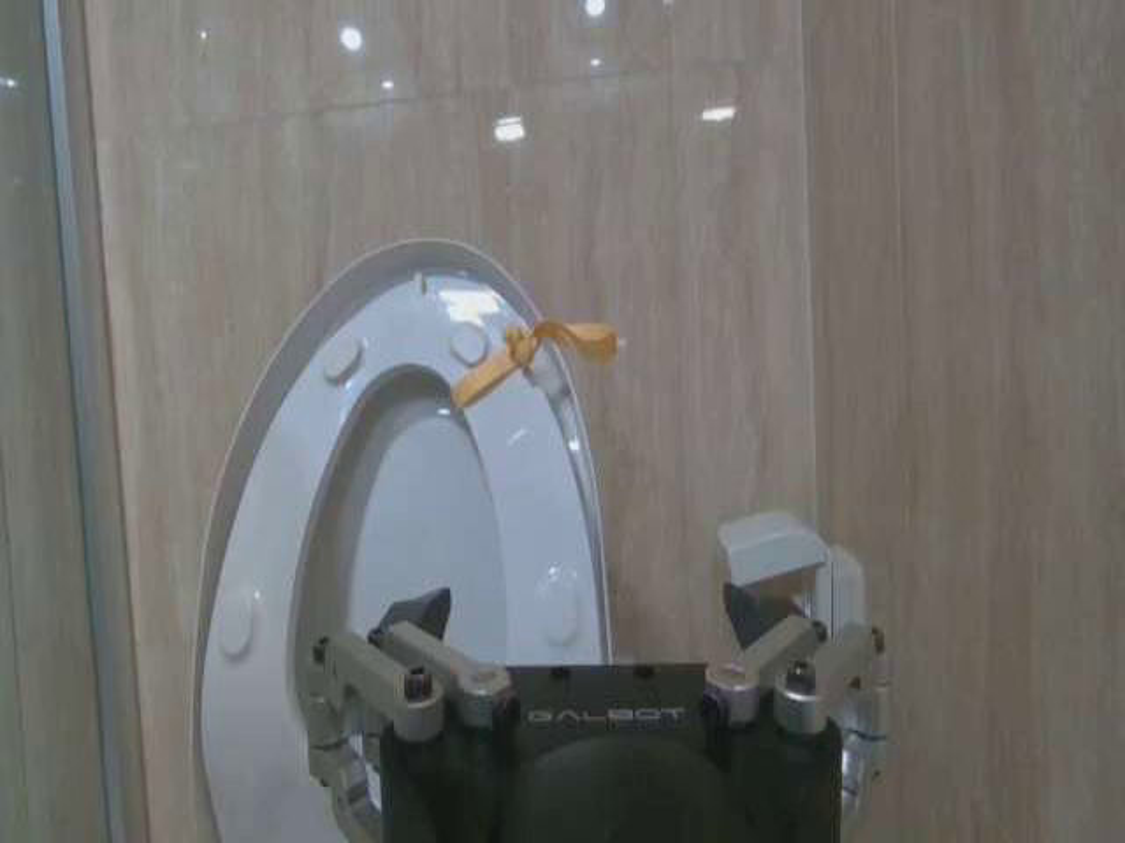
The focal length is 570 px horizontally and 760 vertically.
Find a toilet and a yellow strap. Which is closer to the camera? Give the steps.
Toilet: pixel (364, 496), depth ≈ 56.6 cm
Yellow strap: pixel (591, 338), depth ≈ 50.2 cm
Comparison: 50.2 < 56.6
Closer: yellow strap
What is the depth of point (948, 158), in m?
0.467
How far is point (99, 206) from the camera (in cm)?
86.7
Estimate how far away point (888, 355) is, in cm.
56.8
